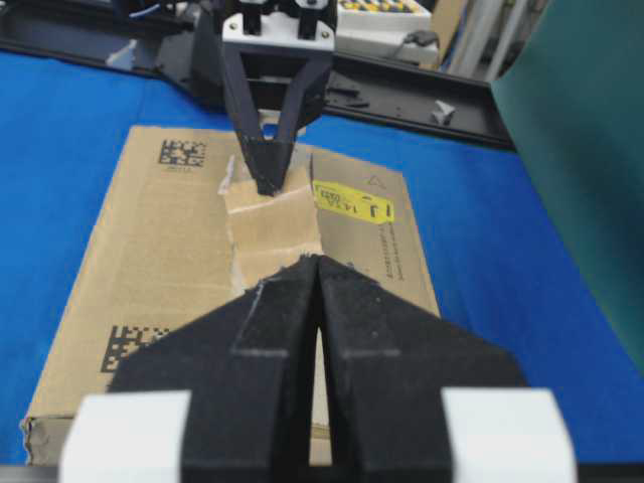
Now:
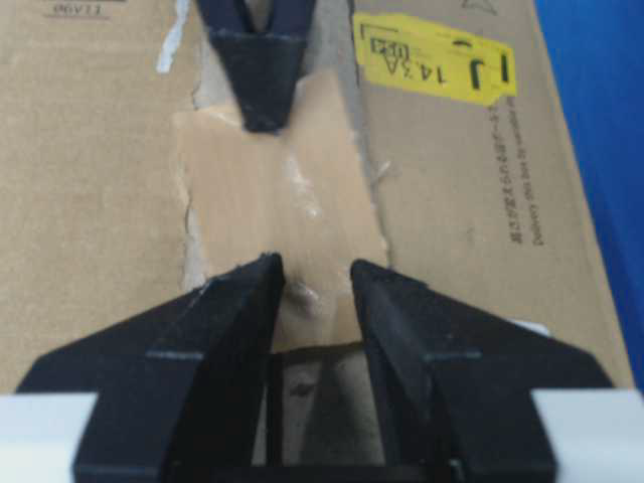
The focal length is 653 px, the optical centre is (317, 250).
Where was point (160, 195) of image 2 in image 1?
[221, 239]
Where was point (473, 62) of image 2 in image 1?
[372, 206]
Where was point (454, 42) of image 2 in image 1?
[362, 197]
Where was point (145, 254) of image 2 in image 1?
[214, 260]
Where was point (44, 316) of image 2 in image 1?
[169, 277]
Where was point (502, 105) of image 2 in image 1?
[386, 224]
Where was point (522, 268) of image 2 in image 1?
[393, 286]
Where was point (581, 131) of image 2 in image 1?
[452, 278]
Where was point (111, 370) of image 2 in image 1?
on the gripper
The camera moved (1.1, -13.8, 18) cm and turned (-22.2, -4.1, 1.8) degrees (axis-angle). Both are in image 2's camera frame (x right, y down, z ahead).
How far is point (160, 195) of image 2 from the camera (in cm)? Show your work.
In image 1: (221, 239)
Lens distortion: small
With the camera's turn undone = (221, 239) rotated by (22.2, 4.1, -1.8) degrees = (258, -26)
Shift in y = -26 - 195 = -221 px
Pixels from centre = -26 - 250 = -276 px
Depth = (focal length * move down - pixels from centre * move ahead) / shift = (653 * (-13.8) - (-276) * 18) / (-221) = (-9011.4 - (-4968)) / (-221) = -4043.4 / (-221) = 18.3 cm
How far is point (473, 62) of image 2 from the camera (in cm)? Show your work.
In image 1: (372, 206)
Lens distortion: small
With the camera's turn undone = (372, 206) rotated by (22.2, 4.1, -1.8) degrees = (423, -74)
Shift in y = -74 - 62 = -136 px
Pixels from centre = -74 - 250 = -324 px
Depth = (focal length * move down - pixels from centre * move ahead) / shift = (653 * (-13.8) - (-324) * 18) / (-136) = (-9011.4 - (-5832)) / (-136) = -3179.4 / (-136) = 23.4 cm
